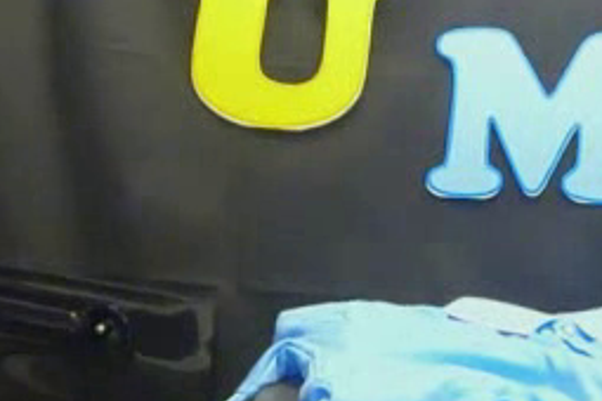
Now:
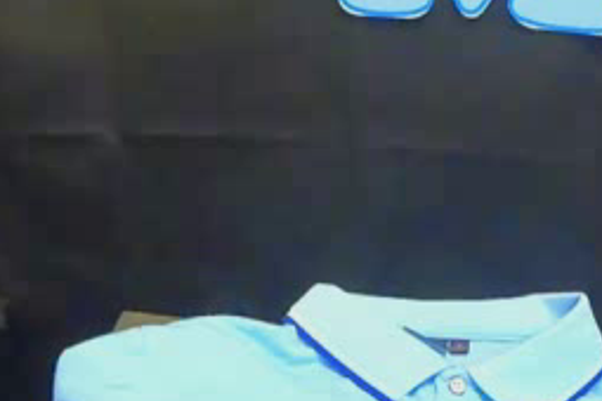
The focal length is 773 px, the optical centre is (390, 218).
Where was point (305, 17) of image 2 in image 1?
[400, 198]
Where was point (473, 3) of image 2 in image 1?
[533, 184]
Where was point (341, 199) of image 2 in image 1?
hidden
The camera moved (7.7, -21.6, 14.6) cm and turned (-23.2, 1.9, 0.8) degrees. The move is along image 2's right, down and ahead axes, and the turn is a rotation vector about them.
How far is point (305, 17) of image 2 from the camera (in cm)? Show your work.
In image 1: (400, 198)
Lens distortion: too large to triangulate
Depth by eye ≈ 89.4 cm
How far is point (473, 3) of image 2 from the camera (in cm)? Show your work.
In image 1: (533, 184)
Lens distortion: too large to triangulate
Depth by eye ≈ 88.5 cm
